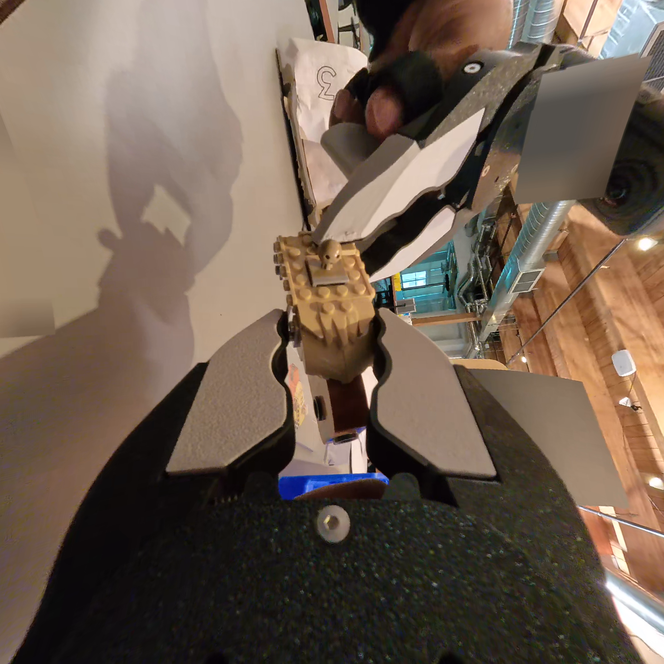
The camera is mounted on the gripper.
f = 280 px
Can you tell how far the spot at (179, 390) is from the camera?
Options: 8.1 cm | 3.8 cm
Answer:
8.1 cm
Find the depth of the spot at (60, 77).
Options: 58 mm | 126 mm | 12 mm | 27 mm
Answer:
126 mm
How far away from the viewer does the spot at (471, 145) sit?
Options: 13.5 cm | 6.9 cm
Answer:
13.5 cm
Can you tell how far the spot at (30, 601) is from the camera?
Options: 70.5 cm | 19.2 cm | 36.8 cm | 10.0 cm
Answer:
10.0 cm
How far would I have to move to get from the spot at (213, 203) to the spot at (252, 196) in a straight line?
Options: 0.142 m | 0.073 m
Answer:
0.073 m
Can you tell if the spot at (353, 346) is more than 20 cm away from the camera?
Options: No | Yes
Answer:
No
